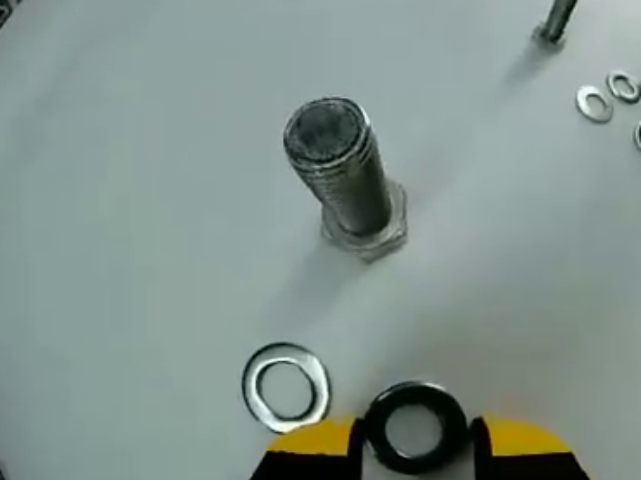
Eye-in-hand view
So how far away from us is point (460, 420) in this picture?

around 11.0 cm

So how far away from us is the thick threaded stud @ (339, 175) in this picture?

around 7.8 cm

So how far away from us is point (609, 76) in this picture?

around 12.2 cm

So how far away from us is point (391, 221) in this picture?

around 12.3 cm

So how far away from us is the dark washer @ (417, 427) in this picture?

around 11.6 cm

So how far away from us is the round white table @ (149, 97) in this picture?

around 18.8 cm

